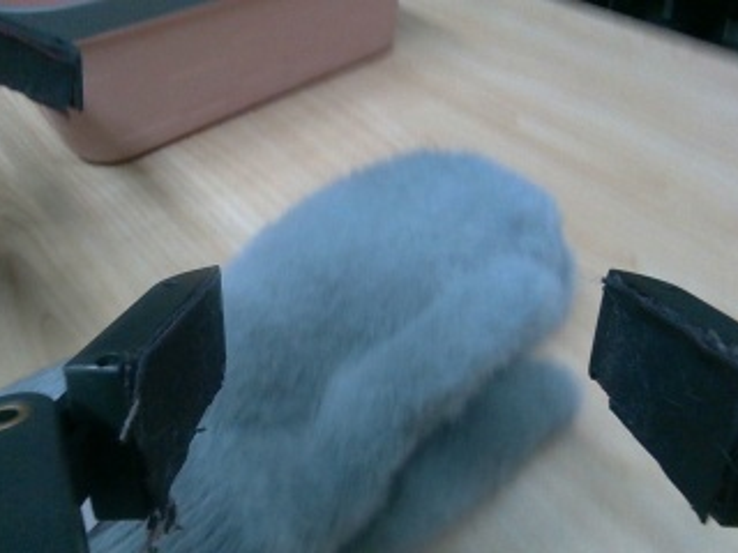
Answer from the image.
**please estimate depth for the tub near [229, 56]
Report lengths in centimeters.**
29.0 centimeters, roughly.

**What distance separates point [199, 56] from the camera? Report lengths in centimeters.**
I'd estimate 27.8 centimeters.

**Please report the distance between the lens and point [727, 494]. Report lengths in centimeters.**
6.9 centimeters, roughly.

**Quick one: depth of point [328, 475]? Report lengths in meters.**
About 0.148 meters from the camera.

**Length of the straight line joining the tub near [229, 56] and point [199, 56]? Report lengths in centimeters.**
Straight line: 1.9 centimeters.

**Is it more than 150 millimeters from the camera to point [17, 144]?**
yes

